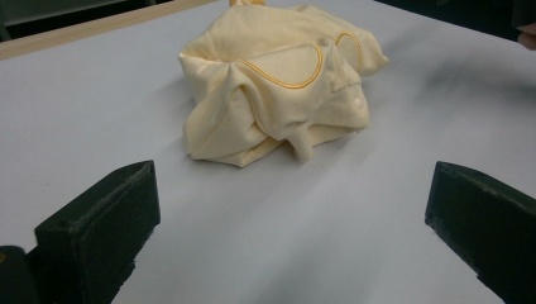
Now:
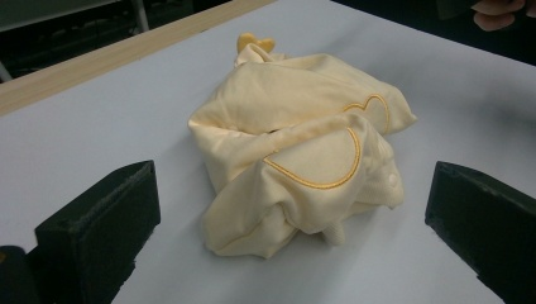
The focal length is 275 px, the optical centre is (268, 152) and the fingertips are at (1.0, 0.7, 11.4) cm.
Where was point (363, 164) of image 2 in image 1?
[326, 76]
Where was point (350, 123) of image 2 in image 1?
[318, 43]
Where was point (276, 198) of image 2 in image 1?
[240, 81]
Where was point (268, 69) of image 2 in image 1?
[251, 7]
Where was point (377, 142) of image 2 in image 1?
[342, 64]
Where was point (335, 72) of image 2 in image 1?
[313, 14]
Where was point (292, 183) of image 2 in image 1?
[257, 75]
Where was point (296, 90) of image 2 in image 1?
[274, 24]
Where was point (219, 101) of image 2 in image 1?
[206, 35]
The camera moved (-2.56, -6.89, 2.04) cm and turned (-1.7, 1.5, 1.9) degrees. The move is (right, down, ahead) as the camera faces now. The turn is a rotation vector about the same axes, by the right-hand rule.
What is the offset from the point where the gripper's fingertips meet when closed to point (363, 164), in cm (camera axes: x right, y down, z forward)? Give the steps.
Match in image 1: (326, 76)
Lens distortion: small
Without the rotation = (326, 76) rotated by (1.7, -1.5, -1.9) degrees = (316, 66)
Parallax in y = 66 - 164 = -98 px
Pixels from centre = 66 - 152 = -86 px
Depth = (focal length * move down - pixels from centre * move ahead) / parallax = (275 * (-6.89) - (-86) * 2.04) / (-98) = (-1894.75 - (-175.44)) / (-98) = -1719.31 / (-98) = 17.5 cm
Right of the camera = (x - centre x) * depth / focal length = (363 - 268) * 17.5 / 275 = 6.0 cm
Down from the camera = (y - centre y) * depth / focal length = (164 - 152) * 17.5 / 275 = 0.8 cm
Offset = (right, down, depth) - fingertips = (6.0, 0.8, 17.5) - (1.0, 0.7, 11.4) = (5.0, 0.1, 6.1) cm
If I closed now, would that point be between the fingertips? no
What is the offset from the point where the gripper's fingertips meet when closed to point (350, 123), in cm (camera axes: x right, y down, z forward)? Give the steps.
Match in image 1: (318, 43)
Lens distortion: small
Without the rotation = (318, 43) rotated by (1.7, -1.5, -1.9) degrees = (307, 32)
Parallax in y = 32 - 123 = -91 px
Pixels from centre = 32 - 152 = -120 px
Depth = (focal length * move down - pixels from centre * move ahead) / parallax = (275 * (-6.89) - (-120) * 2.04) / (-91) = (-1894.75 - (-244.8)) / (-91) = -1649.95 / (-91) = 18.1 cm
Right of the camera = (x - centre x) * depth / focal length = (350 - 268) * 18.1 / 275 = 5.4 cm
Down from the camera = (y - centre y) * depth / focal length = (123 - 152) * 18.1 / 275 = -1.9 cm
Offset = (right, down, depth) - fingertips = (5.4, -1.9, 18.1) - (1.0, 0.7, 11.4) = (4.4, -2.6, 6.7) cm
If I closed now, would that point be between the fingertips? no
